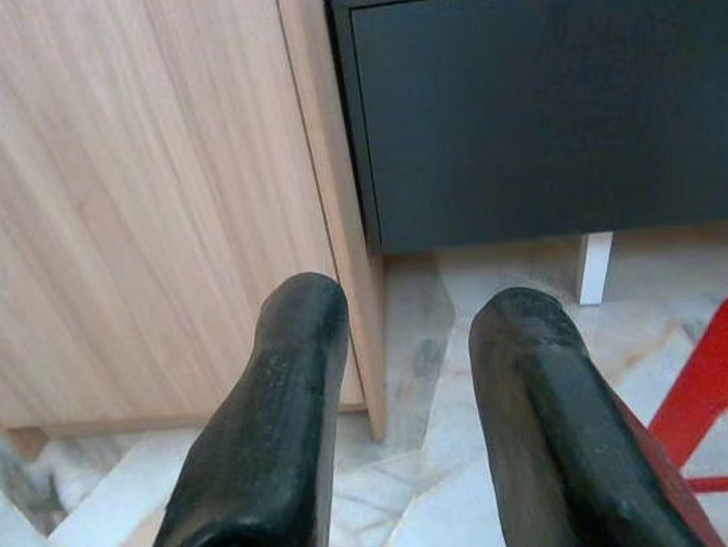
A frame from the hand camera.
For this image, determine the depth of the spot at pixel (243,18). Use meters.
Maybe 0.428 meters.
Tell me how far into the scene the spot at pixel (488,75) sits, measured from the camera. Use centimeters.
Estimated at 60.8 centimeters.
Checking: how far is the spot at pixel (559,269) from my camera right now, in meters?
I'd say 1.025 meters.
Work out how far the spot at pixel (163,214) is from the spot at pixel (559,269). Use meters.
Somewhere around 0.752 meters.
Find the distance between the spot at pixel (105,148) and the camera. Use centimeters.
Estimated at 49.9 centimeters.
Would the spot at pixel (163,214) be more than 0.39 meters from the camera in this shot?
Yes
